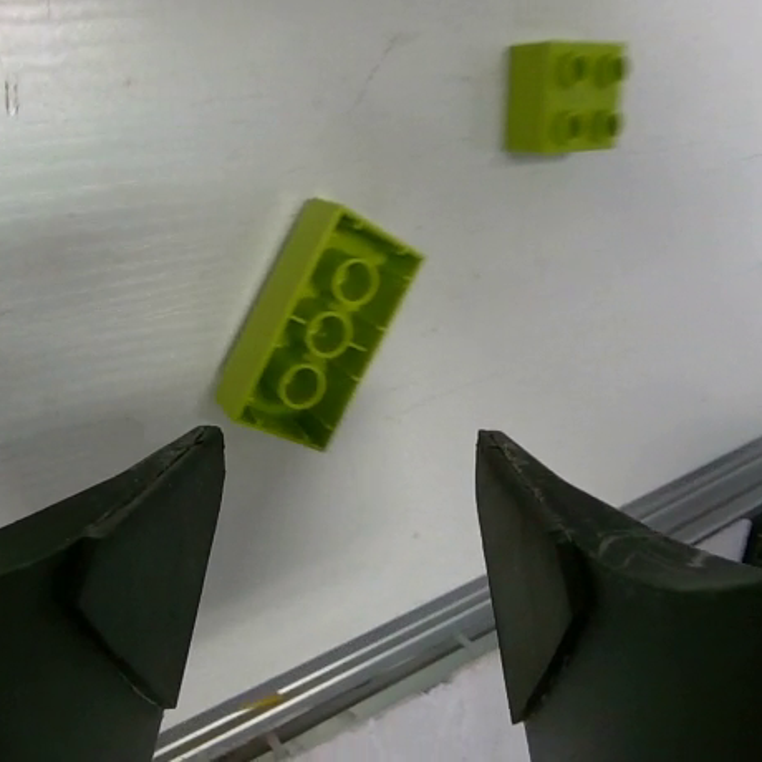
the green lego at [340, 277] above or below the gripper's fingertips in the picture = above
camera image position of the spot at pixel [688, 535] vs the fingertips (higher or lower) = lower
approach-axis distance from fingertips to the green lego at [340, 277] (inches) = 2.0
